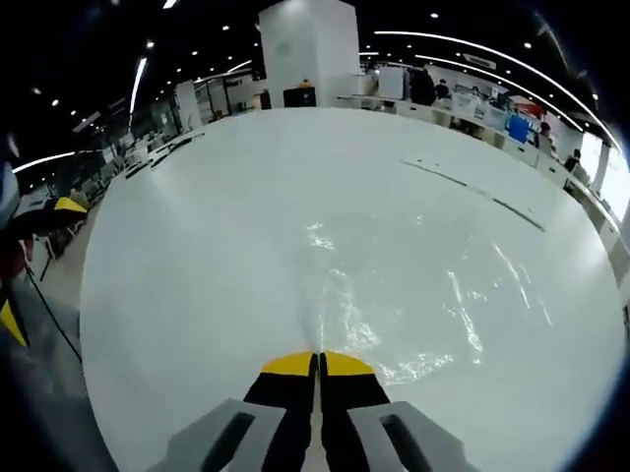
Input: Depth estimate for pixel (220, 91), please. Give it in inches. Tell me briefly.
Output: The distance from the camera to pixel (220, 91) is 158.5 in.
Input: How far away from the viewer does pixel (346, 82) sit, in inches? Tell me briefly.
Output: The distance from the camera to pixel (346, 82) is 72.7 in.
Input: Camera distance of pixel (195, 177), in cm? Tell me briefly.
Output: In this image, the depth of pixel (195, 177) is roughly 37.7 cm.
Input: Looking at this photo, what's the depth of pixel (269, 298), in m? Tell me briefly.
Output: The estimated depth of pixel (269, 298) from the camera is 0.162 m.
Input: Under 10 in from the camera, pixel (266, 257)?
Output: Yes
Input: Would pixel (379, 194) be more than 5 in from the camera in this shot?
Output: Yes
